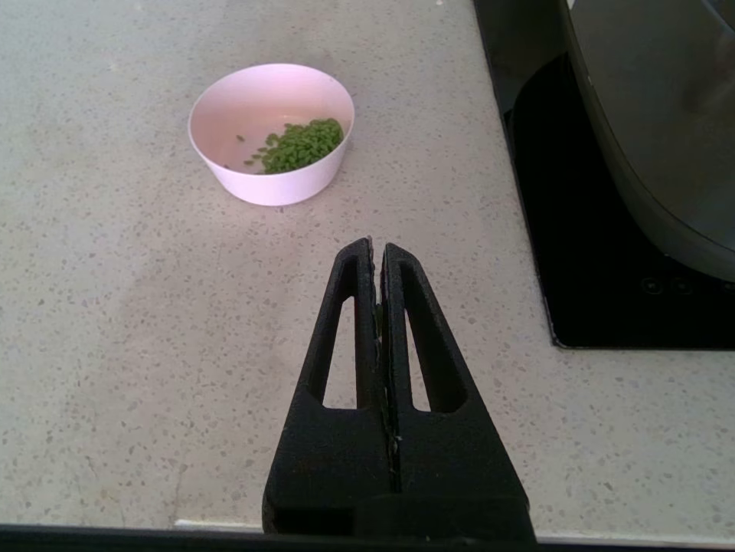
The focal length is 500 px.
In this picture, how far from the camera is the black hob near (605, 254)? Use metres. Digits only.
0.350
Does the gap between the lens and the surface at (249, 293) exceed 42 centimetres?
no
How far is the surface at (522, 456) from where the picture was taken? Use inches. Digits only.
11.0
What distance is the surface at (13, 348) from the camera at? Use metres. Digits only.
0.295
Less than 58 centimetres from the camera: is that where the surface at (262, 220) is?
yes
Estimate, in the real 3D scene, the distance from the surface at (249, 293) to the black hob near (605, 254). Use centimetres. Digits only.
24.1
